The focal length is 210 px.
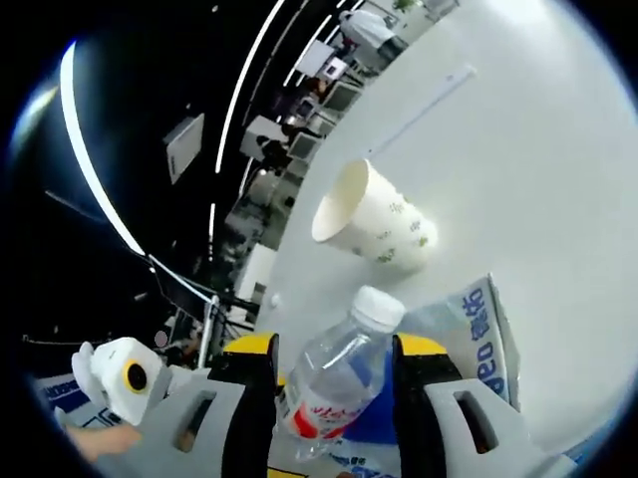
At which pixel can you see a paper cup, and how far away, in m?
[374, 229], 0.122 m

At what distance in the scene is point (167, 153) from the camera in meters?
2.054

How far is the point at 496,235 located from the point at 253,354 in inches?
6.03

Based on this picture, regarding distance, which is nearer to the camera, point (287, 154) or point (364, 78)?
point (364, 78)

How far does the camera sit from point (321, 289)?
0.301 meters

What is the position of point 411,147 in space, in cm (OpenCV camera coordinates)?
(10.3, -12.3, 23.8)

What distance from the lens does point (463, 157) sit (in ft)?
0.499

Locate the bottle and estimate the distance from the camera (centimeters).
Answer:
(344, 373), 10.4 centimeters

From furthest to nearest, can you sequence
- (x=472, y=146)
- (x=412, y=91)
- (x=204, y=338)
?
1. (x=204, y=338)
2. (x=412, y=91)
3. (x=472, y=146)

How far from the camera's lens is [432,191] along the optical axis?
17.8cm

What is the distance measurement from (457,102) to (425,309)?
0.786 feet

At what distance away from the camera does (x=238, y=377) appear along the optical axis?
0.199 feet

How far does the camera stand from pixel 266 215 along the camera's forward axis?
5.090 m

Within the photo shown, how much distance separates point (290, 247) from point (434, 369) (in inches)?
21.38

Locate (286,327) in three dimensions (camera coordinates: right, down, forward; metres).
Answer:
(-0.082, 0.155, 0.362)

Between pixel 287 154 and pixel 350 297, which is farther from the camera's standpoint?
pixel 287 154

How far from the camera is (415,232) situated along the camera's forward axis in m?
0.137

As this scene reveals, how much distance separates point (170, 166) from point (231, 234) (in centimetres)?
275.1

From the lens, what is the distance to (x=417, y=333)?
122 mm
